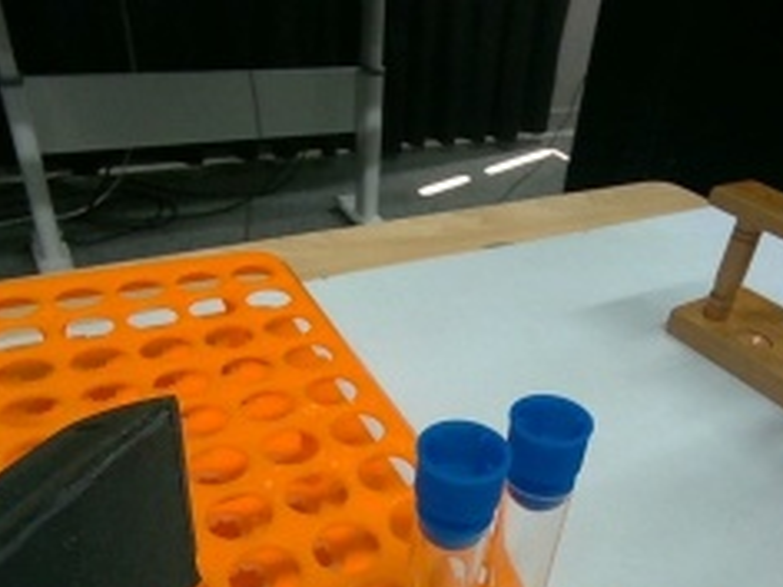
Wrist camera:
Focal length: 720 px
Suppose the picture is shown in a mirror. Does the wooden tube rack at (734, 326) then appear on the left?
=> Yes.
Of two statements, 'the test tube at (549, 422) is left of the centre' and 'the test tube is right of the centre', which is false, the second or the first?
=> The first.
